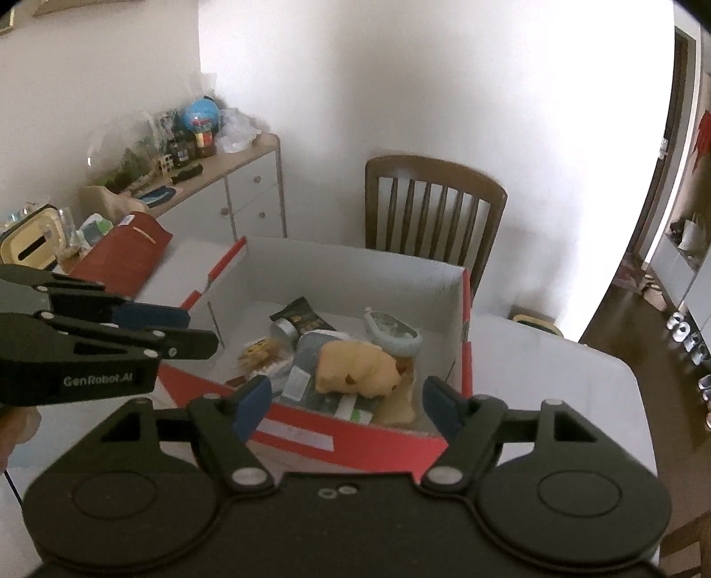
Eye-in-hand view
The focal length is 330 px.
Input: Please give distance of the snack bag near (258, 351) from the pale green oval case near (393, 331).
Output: Around 13.8 centimeters.
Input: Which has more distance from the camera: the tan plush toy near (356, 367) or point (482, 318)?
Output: Point (482, 318), by depth.
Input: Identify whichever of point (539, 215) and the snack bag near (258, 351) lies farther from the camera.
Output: The farther one is point (539, 215).
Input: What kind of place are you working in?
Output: A room in a home
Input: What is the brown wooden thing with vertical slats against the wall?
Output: It is a chair.
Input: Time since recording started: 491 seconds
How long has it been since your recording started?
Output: It has been 491 seconds since the recording started.
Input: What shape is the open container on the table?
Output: It is rectangular.
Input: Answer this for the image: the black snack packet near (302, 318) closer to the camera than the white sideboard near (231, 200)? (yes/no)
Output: Yes.
